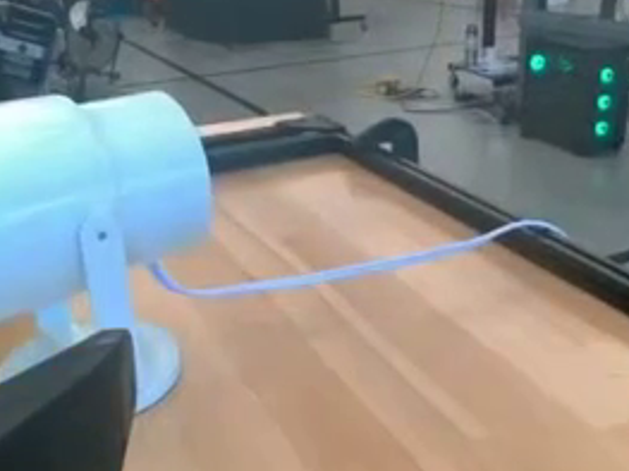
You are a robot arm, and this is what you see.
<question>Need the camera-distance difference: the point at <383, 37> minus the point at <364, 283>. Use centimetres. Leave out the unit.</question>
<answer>478.5</answer>
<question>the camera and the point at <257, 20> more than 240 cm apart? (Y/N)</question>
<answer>Y</answer>
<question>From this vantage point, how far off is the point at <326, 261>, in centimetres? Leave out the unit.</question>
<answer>58.6</answer>
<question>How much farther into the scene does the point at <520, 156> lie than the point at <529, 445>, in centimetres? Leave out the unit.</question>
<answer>310.4</answer>
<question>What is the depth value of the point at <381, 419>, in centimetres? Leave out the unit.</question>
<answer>40.2</answer>
